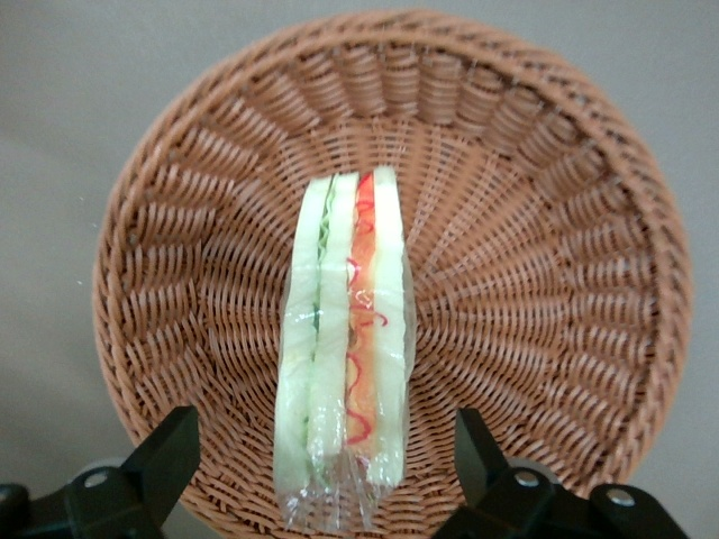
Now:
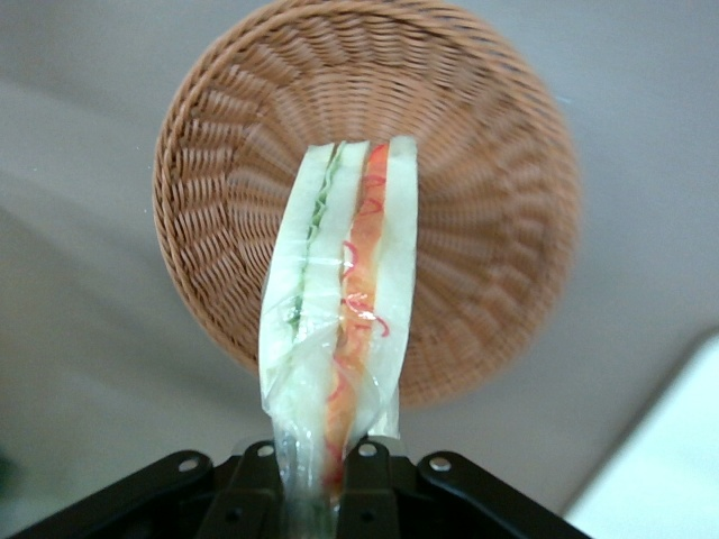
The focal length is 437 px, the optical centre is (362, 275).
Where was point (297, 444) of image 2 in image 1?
moved
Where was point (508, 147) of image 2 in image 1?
[585, 232]
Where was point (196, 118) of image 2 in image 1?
[175, 163]
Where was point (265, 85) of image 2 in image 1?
[274, 132]
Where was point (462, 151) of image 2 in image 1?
[515, 236]
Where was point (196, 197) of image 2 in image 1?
[158, 270]
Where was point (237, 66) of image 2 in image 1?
[243, 101]
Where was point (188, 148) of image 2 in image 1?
[157, 203]
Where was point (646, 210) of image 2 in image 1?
out of view
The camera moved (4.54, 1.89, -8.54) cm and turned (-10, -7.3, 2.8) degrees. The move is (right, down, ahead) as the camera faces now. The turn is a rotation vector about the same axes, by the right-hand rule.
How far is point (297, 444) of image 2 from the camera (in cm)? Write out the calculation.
Same point in image 1: it moved, so can't triangulate
Depth by eye: about 12.4 cm
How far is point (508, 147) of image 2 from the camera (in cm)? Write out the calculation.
Same point in image 1: (585, 232)
Lens distortion: small
Without the rotation = (585, 232) rotated by (10, 7.3, -2.8) degrees = (666, 132)
Disparity in x = 666 - 508 = 158 px
Pixels from centre = 666 - 362 = 304 px
Depth = (focal length * move right - pixels from centre * move ahead) / disparity = (437 * 4.54 - 304 * (-8.54)) / 158 = (1983.98 - (-2596.16)) / 158 = 4580.14 / 158 = 29.0 cm
